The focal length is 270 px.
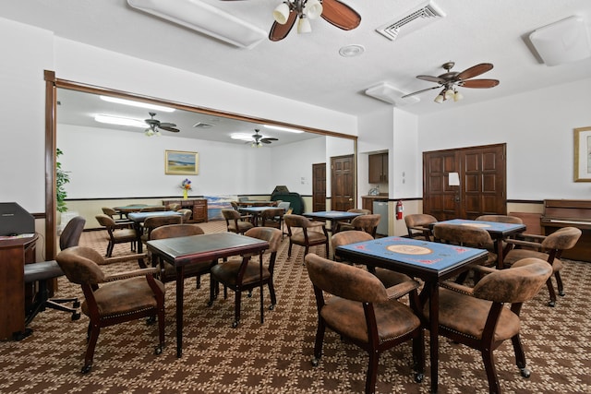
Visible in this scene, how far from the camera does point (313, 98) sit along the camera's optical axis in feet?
17.9

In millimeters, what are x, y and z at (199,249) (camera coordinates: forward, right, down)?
(2164, -784, 427)

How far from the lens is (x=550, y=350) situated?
2049 millimetres

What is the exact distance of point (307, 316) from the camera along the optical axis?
2.60m

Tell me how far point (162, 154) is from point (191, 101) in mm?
5654

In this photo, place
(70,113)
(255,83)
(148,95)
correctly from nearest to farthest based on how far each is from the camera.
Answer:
(148,95) < (255,83) < (70,113)

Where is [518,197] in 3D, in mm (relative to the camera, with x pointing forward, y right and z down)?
(5293, 4430, 18)

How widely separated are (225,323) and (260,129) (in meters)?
6.40

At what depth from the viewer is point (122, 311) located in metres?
1.87

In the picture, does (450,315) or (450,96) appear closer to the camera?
(450,315)

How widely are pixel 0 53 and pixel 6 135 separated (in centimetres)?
85

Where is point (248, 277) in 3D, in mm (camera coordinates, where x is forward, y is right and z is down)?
(2527, -442, 762)

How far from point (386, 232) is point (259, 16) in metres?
5.21

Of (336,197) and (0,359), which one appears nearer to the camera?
(0,359)

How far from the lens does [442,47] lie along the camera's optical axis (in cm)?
344

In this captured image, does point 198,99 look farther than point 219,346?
Yes

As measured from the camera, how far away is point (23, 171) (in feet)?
9.34

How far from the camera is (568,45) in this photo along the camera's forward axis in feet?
10.4

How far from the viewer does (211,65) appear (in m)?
3.93

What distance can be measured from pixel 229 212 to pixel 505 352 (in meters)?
4.27

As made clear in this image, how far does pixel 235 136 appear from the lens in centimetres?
898

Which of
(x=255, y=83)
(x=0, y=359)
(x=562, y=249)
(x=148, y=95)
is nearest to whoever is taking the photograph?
(x=0, y=359)

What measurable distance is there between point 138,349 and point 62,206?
5885 mm
